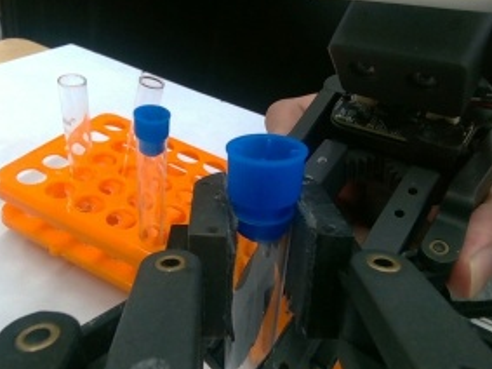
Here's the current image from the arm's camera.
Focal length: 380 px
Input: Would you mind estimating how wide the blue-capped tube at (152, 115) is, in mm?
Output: 13 mm.
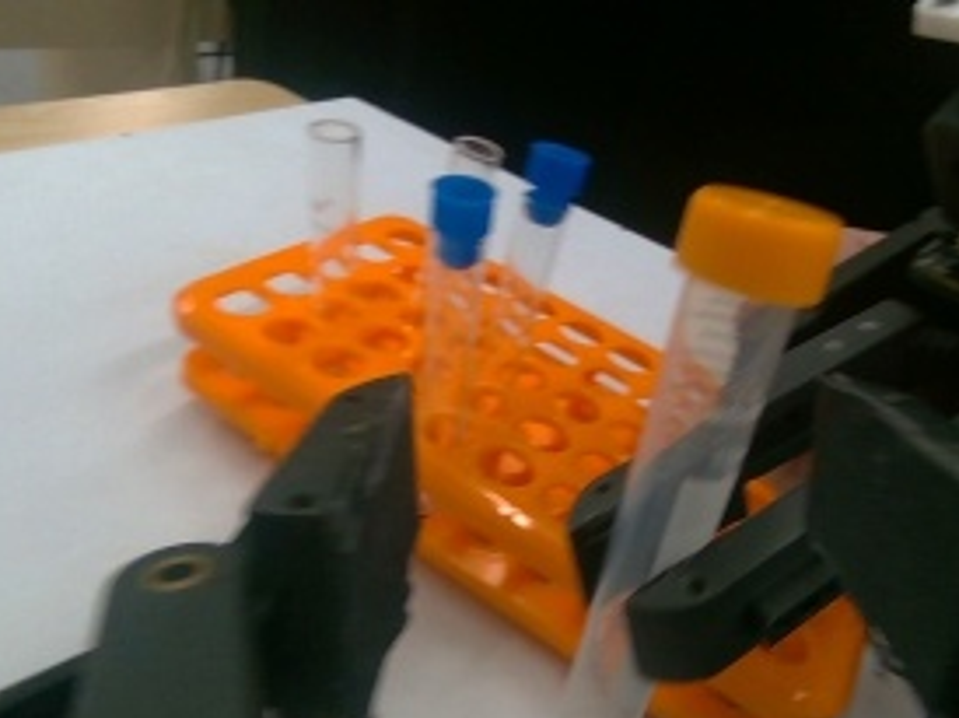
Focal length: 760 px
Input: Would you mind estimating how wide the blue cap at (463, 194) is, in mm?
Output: 14 mm.
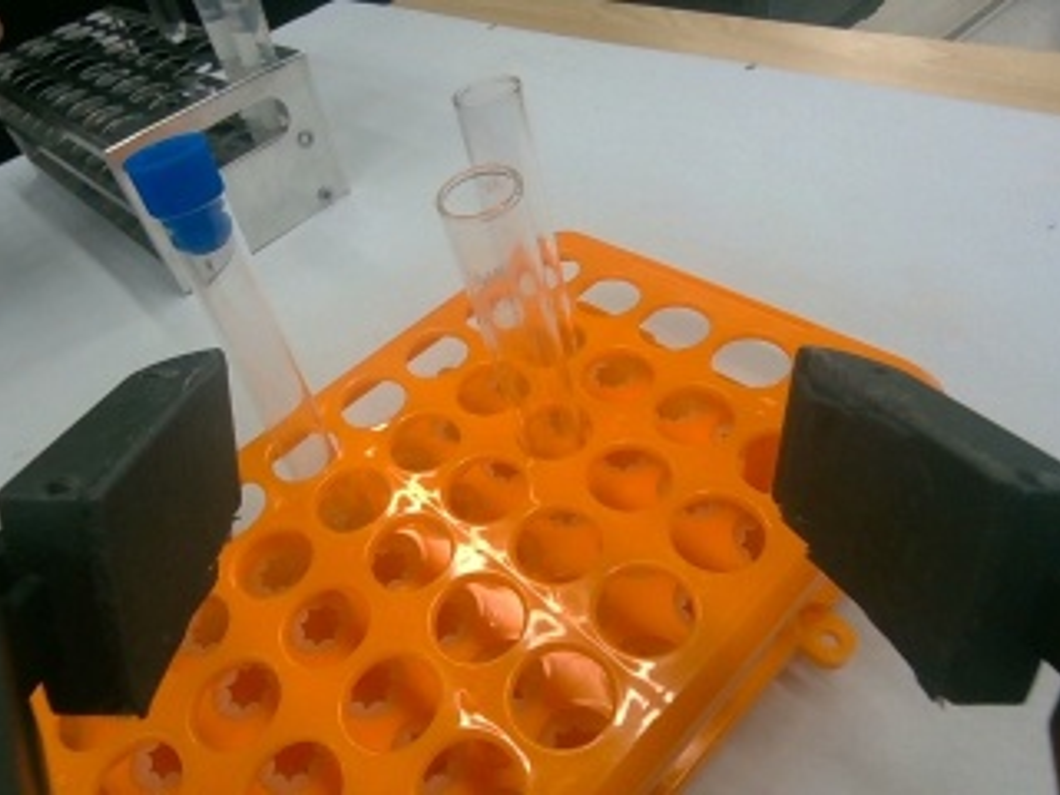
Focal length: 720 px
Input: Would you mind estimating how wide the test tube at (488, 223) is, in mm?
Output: 15 mm.
